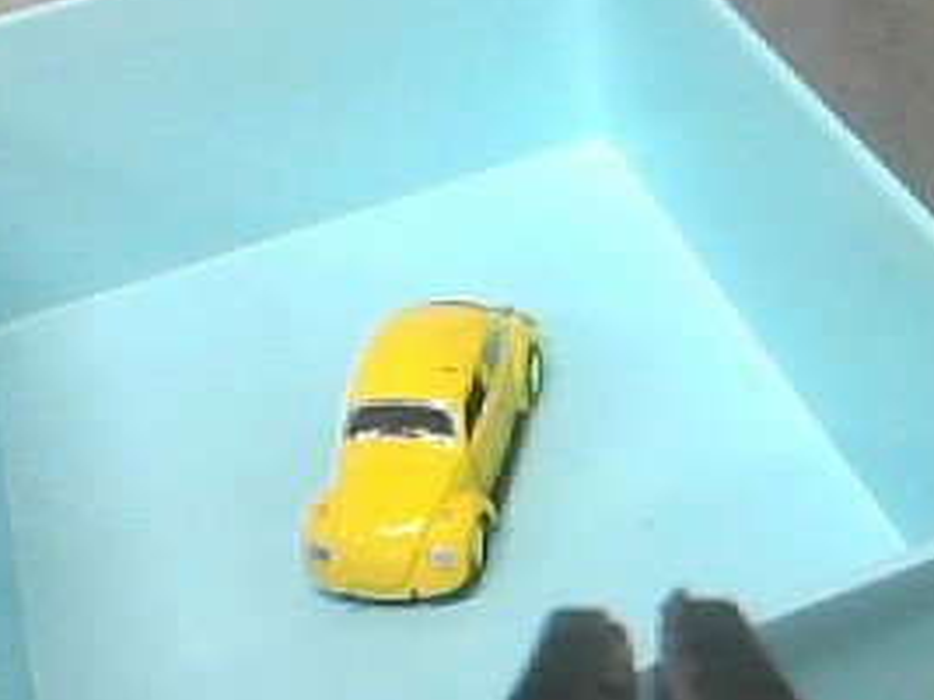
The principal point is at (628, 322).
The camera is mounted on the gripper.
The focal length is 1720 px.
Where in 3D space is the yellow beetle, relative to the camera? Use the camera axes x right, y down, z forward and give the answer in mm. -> (-49, 18, 454)
